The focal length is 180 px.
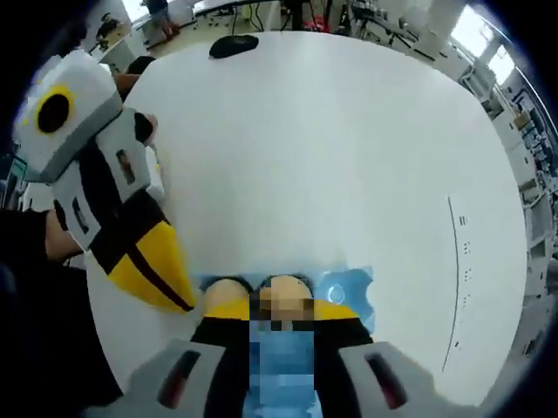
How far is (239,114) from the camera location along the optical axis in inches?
8.12

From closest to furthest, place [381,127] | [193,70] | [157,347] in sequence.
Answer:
[157,347], [381,127], [193,70]

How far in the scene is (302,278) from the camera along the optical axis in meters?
0.13

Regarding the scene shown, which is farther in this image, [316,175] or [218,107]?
[218,107]

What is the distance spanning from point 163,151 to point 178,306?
0.663 ft

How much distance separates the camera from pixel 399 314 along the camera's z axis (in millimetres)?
153

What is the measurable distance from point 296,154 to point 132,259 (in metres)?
0.18

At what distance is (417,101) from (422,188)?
0.669 ft

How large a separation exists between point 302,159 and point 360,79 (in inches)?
8.36

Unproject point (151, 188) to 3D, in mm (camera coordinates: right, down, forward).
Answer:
(-73, -15, 83)

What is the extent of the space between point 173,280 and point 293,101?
0.24 meters

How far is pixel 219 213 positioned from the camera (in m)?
0.18

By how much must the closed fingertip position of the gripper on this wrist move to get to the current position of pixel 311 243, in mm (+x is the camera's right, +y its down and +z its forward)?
(17, -29, 44)

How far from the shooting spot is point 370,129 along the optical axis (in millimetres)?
204

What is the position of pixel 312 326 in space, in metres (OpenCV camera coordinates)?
(0.015, 0.055, 0.078)

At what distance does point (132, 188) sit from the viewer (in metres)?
0.08

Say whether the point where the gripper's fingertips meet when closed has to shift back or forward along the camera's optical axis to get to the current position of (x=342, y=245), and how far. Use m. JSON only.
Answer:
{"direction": "forward", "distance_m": 0.044}

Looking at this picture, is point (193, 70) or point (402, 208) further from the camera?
point (193, 70)

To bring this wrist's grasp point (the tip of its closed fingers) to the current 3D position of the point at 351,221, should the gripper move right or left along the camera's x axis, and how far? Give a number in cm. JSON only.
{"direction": "right", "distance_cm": 5.9}

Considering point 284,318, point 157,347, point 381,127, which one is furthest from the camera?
point 381,127

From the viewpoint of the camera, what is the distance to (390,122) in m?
0.21

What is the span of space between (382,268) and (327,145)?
0.15 metres

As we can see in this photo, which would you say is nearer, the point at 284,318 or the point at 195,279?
the point at 284,318

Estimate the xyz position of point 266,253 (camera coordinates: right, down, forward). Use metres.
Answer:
(-0.015, 0.036, 0.169)

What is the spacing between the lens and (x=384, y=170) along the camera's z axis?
0.624 feet

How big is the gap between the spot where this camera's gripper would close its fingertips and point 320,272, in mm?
23

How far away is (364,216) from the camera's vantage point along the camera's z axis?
0.18 metres
